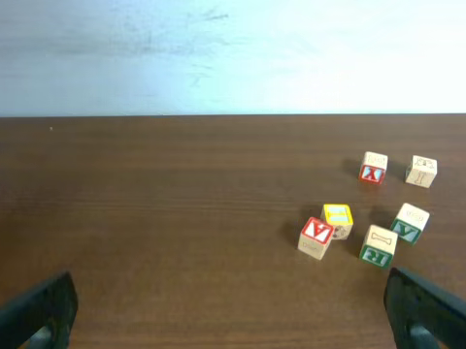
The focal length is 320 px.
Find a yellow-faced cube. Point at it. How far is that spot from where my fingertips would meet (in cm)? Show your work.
Where the fingertips would meet: at (229, 287), depth ≈ 9.5 cm
Yellow-faced cube: at (336, 214), depth ≈ 37.4 cm
Forward = object depth - fingertip depth = 37.4 - 9.5 = 27.9 cm
Right of the fingertips ≈ 12.4 cm
Down from the fingertips ≈ 1.3 cm
Straight-line distance = sqrt(forward^2 + right^2 + down^2) = sqrt(27.9^2 + 12.4^2 + 1.3^2) = 30.6 cm
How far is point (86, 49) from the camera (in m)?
0.53
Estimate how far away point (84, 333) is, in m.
0.31
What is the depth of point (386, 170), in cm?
47.3
